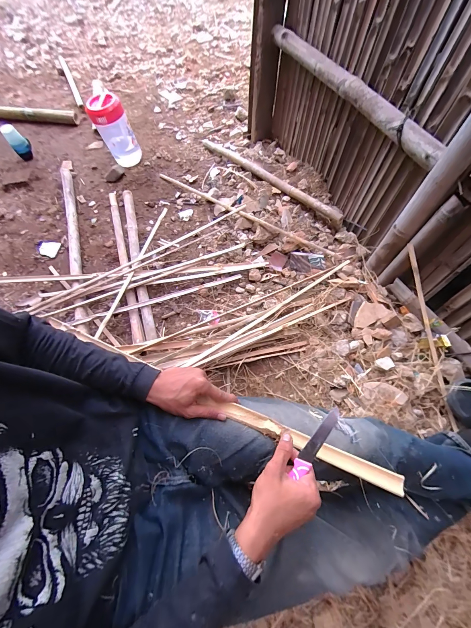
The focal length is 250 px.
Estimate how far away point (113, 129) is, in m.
1.21
